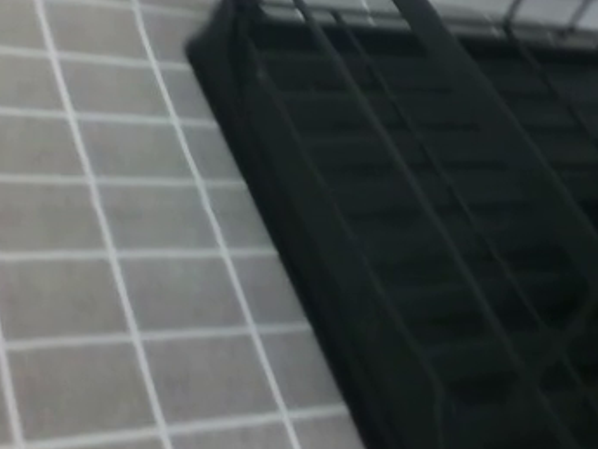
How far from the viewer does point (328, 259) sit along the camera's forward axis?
42.5cm

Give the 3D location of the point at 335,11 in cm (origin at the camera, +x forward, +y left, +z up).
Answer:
(56.3, -2.0, 11.6)

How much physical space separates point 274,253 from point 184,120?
0.270 feet

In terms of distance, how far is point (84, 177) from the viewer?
432mm

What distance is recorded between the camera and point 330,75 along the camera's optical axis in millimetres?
529

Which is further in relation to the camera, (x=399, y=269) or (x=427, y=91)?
(x=427, y=91)

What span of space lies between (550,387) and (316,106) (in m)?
0.171

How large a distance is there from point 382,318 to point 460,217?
0.112 metres

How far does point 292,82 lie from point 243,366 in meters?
0.165

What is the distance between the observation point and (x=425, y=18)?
1.193 ft

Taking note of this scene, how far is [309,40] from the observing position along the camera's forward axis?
1.764 feet

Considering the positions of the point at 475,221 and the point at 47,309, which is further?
the point at 475,221

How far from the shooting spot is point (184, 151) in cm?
46.7

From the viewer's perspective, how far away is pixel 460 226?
0.492 meters

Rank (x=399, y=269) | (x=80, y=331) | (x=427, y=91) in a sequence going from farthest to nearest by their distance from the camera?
(x=427, y=91)
(x=399, y=269)
(x=80, y=331)

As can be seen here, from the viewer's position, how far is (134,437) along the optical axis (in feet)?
1.179

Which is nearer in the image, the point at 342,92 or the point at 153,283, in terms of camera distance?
the point at 153,283

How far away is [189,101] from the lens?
0.492 metres

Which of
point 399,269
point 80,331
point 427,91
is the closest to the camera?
point 80,331

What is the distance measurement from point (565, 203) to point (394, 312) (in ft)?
0.317

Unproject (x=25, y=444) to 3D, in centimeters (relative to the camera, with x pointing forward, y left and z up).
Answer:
(34.2, 8.7, -7.0)

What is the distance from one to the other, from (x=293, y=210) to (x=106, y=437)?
0.435 ft

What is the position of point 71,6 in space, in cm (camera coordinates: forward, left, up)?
(50.4, 10.9, 10.5)
